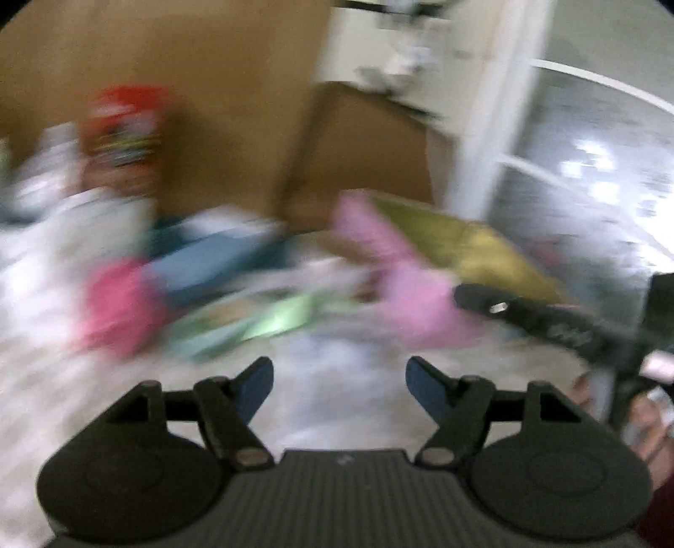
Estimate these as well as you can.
Input: How far from the camera would you say the spot at (548, 104) is?
Output: 479 millimetres
Input: Less than 650 millimetres between the lens and the spot at (244, 303)?
Output: Yes
Input: Tell me the distance from the viewpoint to the spot at (519, 183).
Output: 575 millimetres
